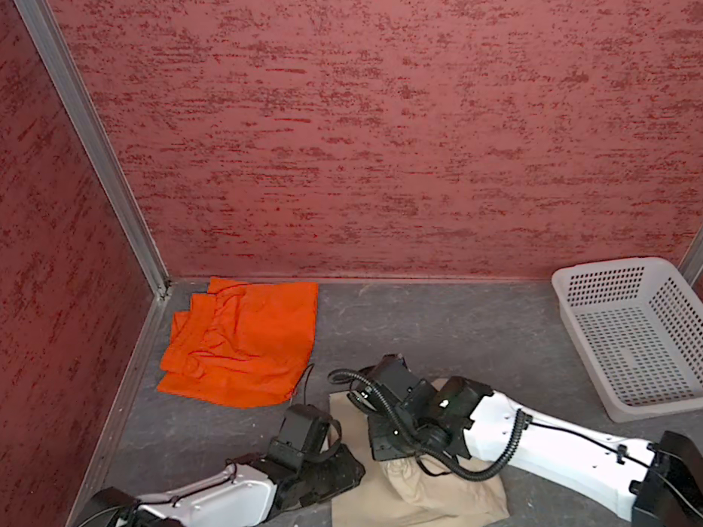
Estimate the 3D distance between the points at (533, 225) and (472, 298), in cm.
20.3
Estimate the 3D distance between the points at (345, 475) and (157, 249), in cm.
71.8
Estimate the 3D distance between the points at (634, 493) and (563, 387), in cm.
60.6
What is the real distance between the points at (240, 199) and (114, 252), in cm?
27.8
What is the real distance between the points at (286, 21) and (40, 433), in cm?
75.0
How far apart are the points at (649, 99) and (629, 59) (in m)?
0.091
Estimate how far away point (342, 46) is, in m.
0.867
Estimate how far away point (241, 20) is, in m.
0.843
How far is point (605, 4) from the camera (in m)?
0.820
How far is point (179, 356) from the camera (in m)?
1.054
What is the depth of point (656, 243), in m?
1.191
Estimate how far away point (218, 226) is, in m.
1.157
